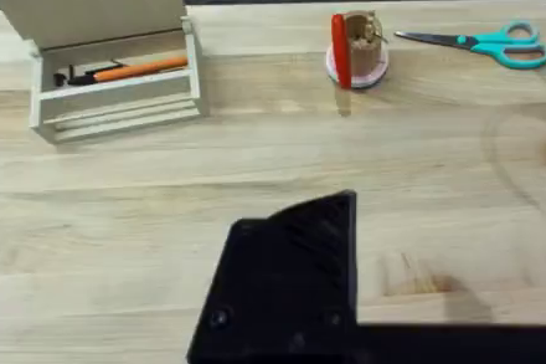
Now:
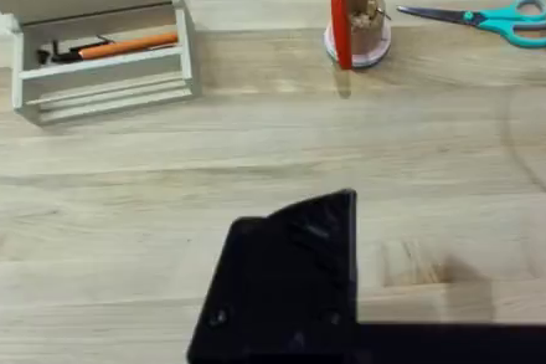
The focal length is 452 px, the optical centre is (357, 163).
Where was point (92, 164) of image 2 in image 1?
[104, 180]
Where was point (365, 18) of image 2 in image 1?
[363, 41]
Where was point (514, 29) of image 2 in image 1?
[505, 51]
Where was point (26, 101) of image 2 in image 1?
[44, 120]
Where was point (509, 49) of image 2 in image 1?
[501, 70]
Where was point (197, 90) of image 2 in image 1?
[205, 110]
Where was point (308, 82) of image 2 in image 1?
[310, 102]
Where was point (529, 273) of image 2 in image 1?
[524, 283]
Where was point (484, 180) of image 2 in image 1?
[479, 194]
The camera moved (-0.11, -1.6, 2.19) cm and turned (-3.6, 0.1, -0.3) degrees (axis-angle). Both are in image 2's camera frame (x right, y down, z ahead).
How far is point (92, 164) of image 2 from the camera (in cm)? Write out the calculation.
Same point in image 1: (104, 180)
Lens distortion: small
With the camera's turn undone = (104, 180) rotated by (3.6, -0.1, 0.3) degrees = (103, 150)
Shift in y = 150 - 164 = -14 px
Pixels from centre = 150 - 163 = -13 px
Depth = (focal length * move down - pixels from centre * move ahead) / shift = (452 * (-1.6) - (-13) * 2.19) / (-14) = (-723.2 - (-28.47)) / (-14) = -694.73 / (-14) = 49.6 cm
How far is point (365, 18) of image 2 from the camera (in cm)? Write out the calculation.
Same point in image 1: (363, 41)
Lens distortion: small
With the camera's turn undone = (363, 41) rotated by (3.6, -0.1, 0.3) degrees = (363, 10)
Shift in y = 10 - 18 = -8 px, too small to triangulate
Depth: about 48.8 cm
